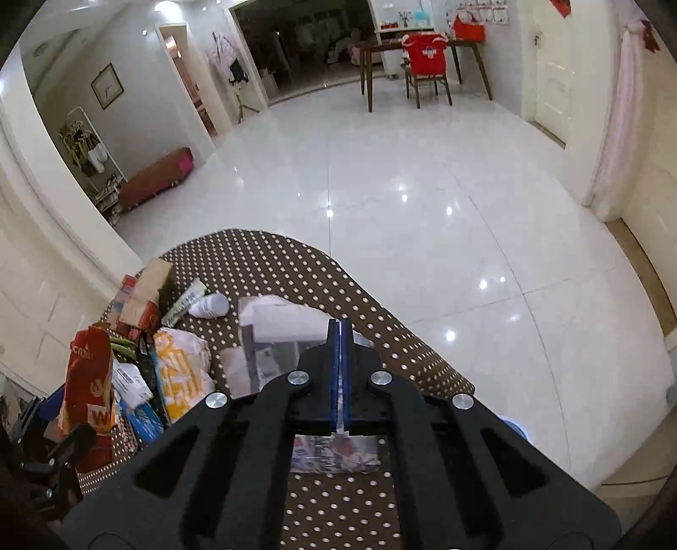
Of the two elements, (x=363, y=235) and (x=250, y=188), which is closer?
(x=363, y=235)

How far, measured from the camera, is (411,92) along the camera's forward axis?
103.54 inches

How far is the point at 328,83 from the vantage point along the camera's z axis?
145.24 inches

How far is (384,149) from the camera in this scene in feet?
5.99

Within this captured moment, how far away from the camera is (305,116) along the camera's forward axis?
2865mm

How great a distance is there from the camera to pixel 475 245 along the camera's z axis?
1093mm

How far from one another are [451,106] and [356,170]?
151.2 cm

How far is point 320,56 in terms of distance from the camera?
407.3cm

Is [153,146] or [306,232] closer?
[306,232]

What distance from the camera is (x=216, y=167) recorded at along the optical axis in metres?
2.55

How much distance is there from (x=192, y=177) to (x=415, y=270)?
2750 millimetres

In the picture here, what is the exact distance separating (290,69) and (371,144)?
12.676ft

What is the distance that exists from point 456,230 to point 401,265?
343 millimetres

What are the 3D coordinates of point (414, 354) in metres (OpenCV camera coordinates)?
(0.066, 0.081, 0.212)

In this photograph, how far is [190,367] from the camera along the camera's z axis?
0.637 feet

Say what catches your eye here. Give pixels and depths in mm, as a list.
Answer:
- newspaper [271,334]: 196 mm
- white bottle [210,306]: 273 mm
- yellow-and-white bag [186,372]: 190 mm

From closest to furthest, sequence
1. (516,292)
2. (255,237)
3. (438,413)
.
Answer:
1. (438,413)
2. (255,237)
3. (516,292)

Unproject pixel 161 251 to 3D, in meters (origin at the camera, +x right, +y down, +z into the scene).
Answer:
(-1.447, -0.085, 1.783)
